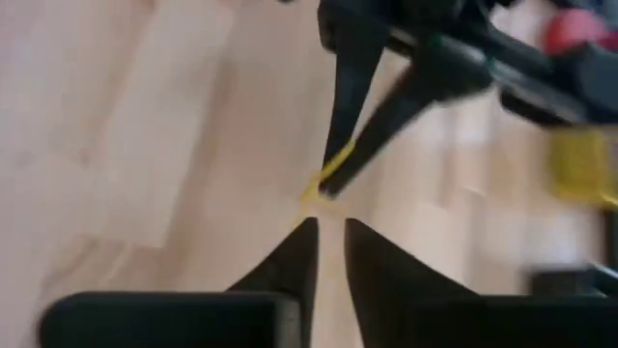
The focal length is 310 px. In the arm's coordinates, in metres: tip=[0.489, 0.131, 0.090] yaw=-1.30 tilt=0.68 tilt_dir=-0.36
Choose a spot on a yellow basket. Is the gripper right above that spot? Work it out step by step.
Yellow basket: pixel (582, 156)
Where the gripper would land: (255, 230)
Offset right in the picture: about 0.366 m
Offset up in the picture: about 0.083 m
Picture right, in the arm's axes = (cos(yaw), sin(yaw)) = (cos(-1.30), sin(-1.30)) = (0.267, -0.964)
Picture up, in the arm's axes = (-sin(yaw), cos(yaw)) = (0.964, 0.267)
Move = offset right * picture right + offset up * picture up = 0.366 * (0.267, -0.964) + 0.083 * (0.964, 0.267) = (0.178, -0.331) m
Goal = tip + move = (0.489, 0.131) + (0.178, -0.331) = (0.667, -0.200) m
Length of the move = sqrt(0.178^2 + (-0.331)^2) = 0.376 m
Lined up (within 0.02 m)? 0.376 >= 0.02, so no
